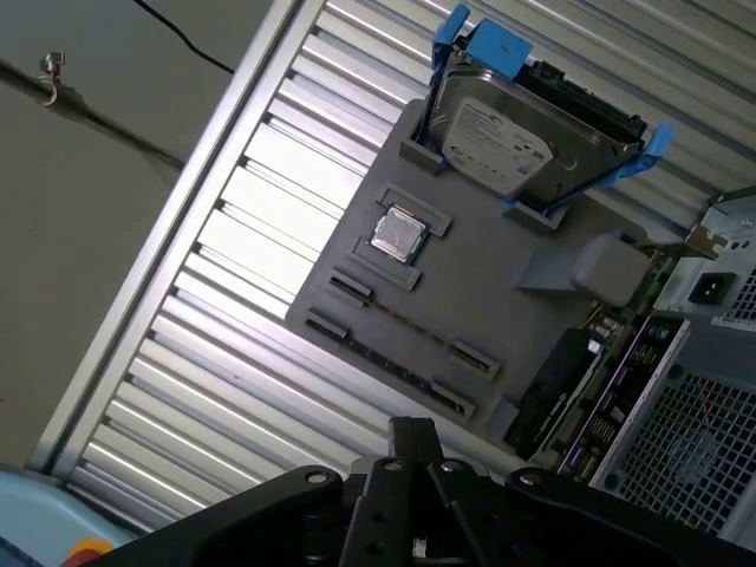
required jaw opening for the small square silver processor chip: 36 millimetres
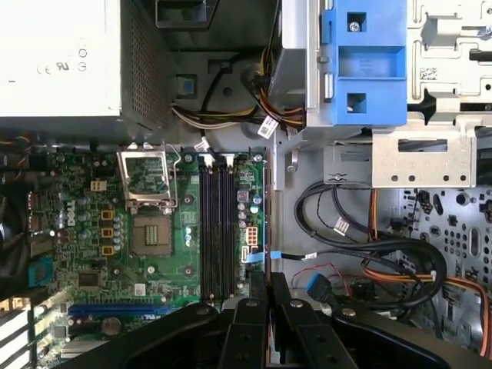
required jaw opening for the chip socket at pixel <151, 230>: 39 millimetres
